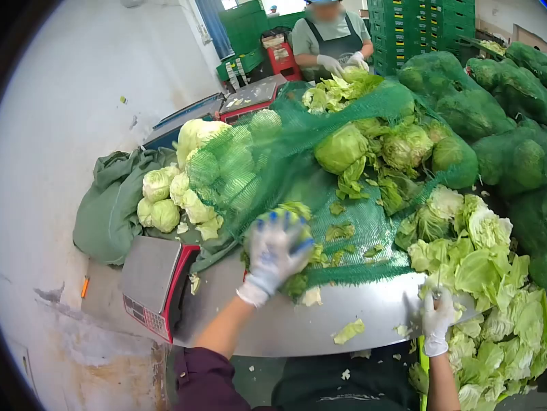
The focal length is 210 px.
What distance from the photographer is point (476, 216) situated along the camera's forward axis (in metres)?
0.361

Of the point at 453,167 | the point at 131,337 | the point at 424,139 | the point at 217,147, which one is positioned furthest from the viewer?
the point at 131,337

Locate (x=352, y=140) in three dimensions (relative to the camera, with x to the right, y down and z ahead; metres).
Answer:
(0.219, -0.189, 0.547)

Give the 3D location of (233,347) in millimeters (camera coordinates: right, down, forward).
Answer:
(-84, 260, 323)

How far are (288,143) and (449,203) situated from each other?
1.718 feet

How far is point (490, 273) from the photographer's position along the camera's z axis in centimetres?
28.6

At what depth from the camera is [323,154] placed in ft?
1.908

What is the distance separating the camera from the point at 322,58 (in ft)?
2.945

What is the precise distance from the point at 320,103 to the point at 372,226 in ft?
2.183

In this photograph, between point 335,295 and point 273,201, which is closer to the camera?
point 335,295

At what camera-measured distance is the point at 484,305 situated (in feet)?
0.872

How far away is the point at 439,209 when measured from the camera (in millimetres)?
449

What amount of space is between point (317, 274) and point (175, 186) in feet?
1.902

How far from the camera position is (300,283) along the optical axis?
1.539 ft

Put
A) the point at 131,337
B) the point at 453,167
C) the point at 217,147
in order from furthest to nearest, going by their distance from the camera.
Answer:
the point at 131,337, the point at 217,147, the point at 453,167

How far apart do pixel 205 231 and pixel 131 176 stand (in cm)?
54.8

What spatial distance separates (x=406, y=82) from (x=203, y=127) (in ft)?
3.301

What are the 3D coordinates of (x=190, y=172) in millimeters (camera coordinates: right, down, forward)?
(-250, -100, 594)

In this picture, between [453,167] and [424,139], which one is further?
[424,139]

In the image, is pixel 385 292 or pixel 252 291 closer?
pixel 252 291

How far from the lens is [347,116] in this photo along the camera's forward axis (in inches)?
19.97

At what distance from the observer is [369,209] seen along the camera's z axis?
560mm

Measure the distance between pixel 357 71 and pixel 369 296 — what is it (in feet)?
3.202
